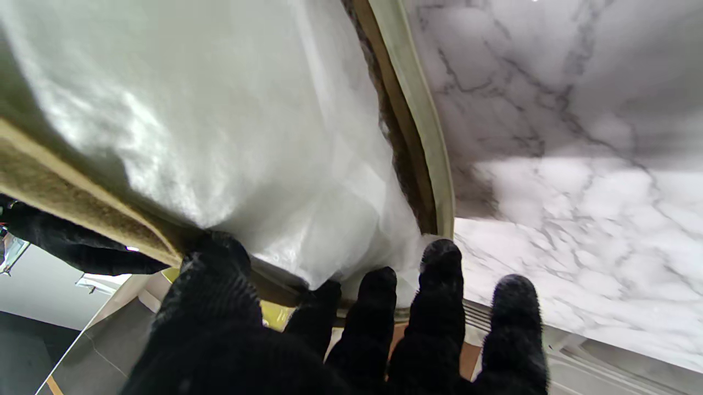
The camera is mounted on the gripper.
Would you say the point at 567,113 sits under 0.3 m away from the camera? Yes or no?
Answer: yes
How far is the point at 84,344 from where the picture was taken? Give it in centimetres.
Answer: around 86.5 cm
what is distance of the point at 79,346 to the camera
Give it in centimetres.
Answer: around 86.6 cm
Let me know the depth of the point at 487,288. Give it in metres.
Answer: around 0.392 m
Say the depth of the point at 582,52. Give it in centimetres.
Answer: around 10.9 cm
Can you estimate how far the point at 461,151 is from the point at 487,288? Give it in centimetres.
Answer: around 27.4 cm
